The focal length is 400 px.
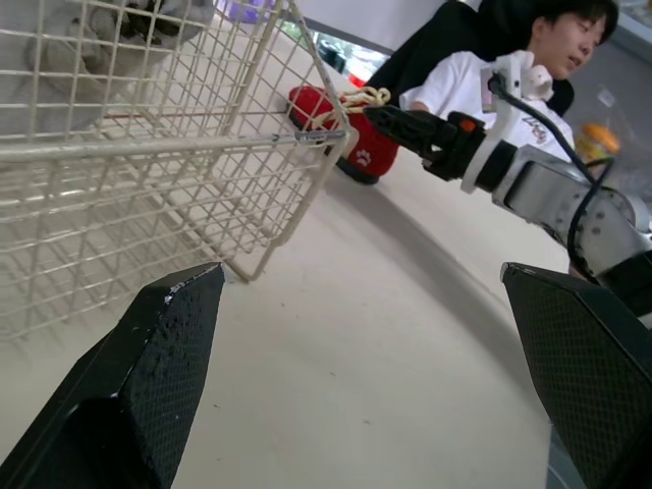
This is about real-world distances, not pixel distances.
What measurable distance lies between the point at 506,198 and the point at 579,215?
0.180 ft

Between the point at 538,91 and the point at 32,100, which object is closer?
the point at 32,100

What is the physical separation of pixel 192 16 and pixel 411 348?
21.3 cm

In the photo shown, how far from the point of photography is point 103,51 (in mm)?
190

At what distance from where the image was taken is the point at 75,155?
0.324 ft

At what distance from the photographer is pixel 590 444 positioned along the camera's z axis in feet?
0.221

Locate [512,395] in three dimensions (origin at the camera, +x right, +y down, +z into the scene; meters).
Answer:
(0.119, 0.097, 0.259)

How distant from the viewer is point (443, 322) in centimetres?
28.3

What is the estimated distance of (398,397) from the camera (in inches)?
8.23

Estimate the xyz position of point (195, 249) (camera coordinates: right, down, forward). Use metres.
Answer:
(-0.070, 0.002, 0.213)

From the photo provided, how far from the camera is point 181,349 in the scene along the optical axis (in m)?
0.073

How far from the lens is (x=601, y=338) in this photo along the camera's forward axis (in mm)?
65

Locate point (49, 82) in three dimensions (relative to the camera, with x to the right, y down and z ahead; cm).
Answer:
(-12.9, -7.6, 18.4)

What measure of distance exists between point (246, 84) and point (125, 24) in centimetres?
6.2

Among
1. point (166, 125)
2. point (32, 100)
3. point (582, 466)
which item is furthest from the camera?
point (166, 125)

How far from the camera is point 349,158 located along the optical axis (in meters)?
0.385

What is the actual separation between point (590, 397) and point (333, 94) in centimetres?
15.0

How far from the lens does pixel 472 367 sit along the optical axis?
0.260 metres

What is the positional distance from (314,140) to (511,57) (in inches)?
8.62

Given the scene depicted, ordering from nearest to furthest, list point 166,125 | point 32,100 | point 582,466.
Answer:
1. point 582,466
2. point 32,100
3. point 166,125

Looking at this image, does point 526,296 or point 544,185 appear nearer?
point 526,296

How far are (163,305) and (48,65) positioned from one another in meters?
0.173
